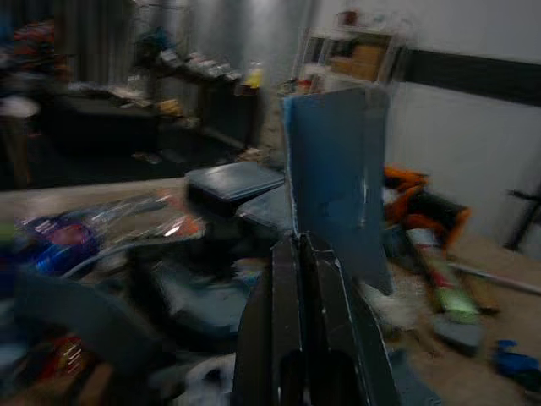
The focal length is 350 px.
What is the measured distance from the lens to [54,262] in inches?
9.79

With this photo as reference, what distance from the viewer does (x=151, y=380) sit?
21.3cm

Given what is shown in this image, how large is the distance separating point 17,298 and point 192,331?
0.355ft

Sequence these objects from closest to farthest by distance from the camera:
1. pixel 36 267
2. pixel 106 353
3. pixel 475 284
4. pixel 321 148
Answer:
1. pixel 321 148
2. pixel 106 353
3. pixel 36 267
4. pixel 475 284

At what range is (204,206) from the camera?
0.460 metres

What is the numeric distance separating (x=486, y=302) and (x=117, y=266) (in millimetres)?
408

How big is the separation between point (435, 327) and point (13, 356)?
0.345m

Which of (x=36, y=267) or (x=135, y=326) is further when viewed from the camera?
(x=36, y=267)

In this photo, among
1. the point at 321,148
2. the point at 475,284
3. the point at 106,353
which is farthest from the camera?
the point at 475,284

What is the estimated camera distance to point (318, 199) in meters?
0.138

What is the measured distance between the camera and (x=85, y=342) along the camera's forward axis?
197mm

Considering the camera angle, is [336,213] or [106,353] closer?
[336,213]

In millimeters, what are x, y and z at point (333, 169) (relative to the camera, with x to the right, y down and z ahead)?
(24, -13, 135)

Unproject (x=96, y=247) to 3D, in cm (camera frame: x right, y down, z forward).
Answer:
(-14.8, 3.7, 28.7)

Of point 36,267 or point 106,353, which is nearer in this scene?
point 106,353

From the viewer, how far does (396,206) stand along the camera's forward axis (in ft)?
1.731

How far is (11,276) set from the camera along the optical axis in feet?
0.735

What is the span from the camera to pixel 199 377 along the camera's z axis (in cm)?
18.3

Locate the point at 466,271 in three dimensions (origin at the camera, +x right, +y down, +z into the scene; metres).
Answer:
(0.267, 0.095, 0.473)

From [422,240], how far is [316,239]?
409 mm

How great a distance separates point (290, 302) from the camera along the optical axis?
7.5 cm

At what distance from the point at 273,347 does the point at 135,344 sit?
0.535ft

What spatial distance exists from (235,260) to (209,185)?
0.170 meters
